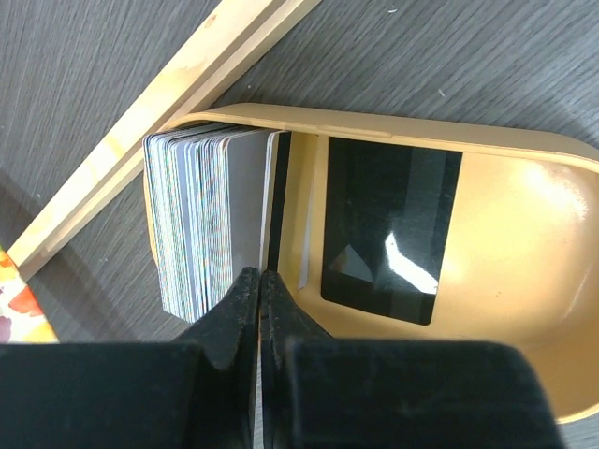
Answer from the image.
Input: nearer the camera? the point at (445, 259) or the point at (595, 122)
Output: The point at (595, 122).
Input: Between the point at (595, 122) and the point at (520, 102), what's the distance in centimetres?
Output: 2.4 centimetres.
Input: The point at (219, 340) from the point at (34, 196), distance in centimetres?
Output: 28.6 centimetres.
